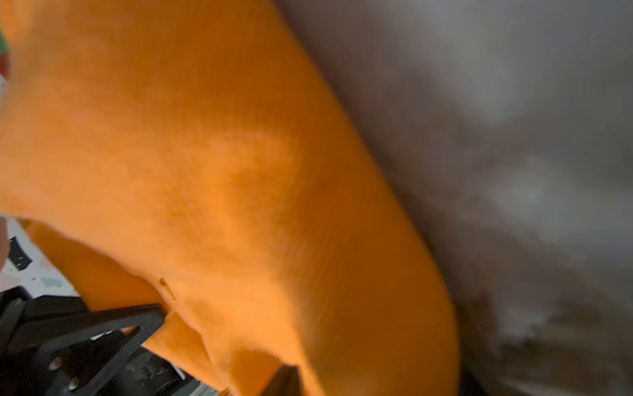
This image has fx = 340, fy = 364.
what is distance of the spot at pixel (469, 325) to the camera
No need to be exact. Tell me briefly. Answer: 7 cm.
From where this photo was taken, how far away is the spot at pixel (396, 180)? No need to be exact. Answer in a sentence. Answer: It's about 7 cm away.
Which is further off, the spot at pixel (452, 354) or the spot at pixel (116, 322)? Answer in a sentence. Answer: The spot at pixel (116, 322) is further.
From the camera's point of view, which is nearer: the spot at pixel (122, 296) or the spot at pixel (526, 375)? Answer in a sentence. Answer: The closer one is the spot at pixel (526, 375).
Tell me how far into the scene the spot at pixel (1, 255) sits, measured from the camera. No need to be exact. Tell me briefly. Answer: Somewhere near 24 cm.
